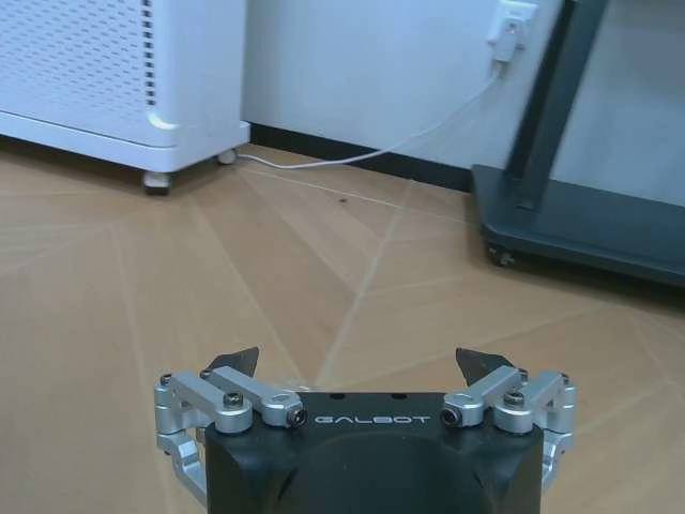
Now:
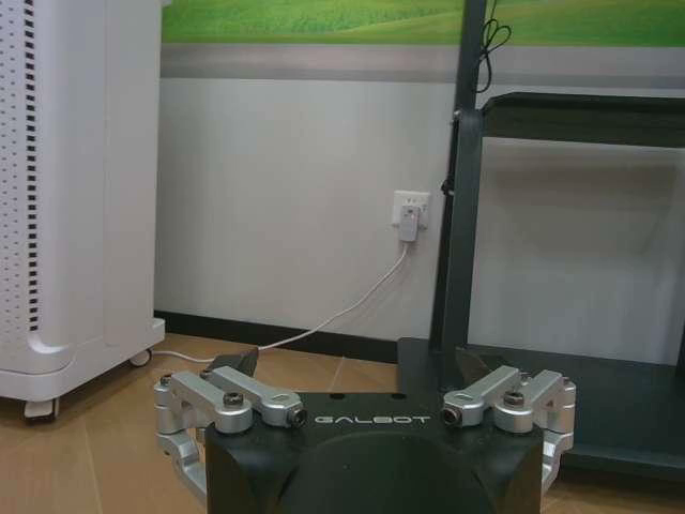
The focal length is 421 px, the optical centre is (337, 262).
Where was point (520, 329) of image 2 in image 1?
[598, 169]
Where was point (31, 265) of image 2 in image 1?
[146, 35]
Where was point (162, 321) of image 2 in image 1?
[247, 124]
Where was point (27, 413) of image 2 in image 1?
[147, 183]
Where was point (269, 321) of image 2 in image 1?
[343, 138]
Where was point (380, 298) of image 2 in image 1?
[460, 123]
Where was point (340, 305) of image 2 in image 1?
[417, 128]
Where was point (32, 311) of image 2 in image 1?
[149, 84]
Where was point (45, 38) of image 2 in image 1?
out of view
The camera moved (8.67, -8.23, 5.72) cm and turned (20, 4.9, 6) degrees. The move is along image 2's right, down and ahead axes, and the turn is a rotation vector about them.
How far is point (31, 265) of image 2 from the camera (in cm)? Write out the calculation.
Match in image 1: (146, 35)
Lens distortion: small
Corrected for the turn = (146, 35) rotated by (-20, -4.9, -6) degrees = (110, 215)
Disparity in x = 110 - 31 = 79 px
Pixels from centre = 110 - 337 = -227 px
Depth = (focal length * move right - pixels from centre * move ahead) / disparity = (421 * 8.67 - (-227) * 5.72) / 79 = (3650.07 - (-1298.44)) / 79 = 4948.51 / 79 = 62.6 cm
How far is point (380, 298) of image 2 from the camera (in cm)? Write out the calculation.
Match in image 1: (460, 123)
Lens distortion: small
Corrected for the turn = (460, 123) rotated by (-20, -4.9, -6) degrees = (409, 266)
Disparity in y = 266 - 298 = -32 px
Pixels from centre = 266 - 262 = 4 px
Depth = (focal length * move down - pixels from centre * move ahead) / disparity = (421 * (-8.23) - 4 * 5.72) / (-32) = (-3464.83 - 22.88) / (-32) = -3487.71 / (-32) = 109.0 cm
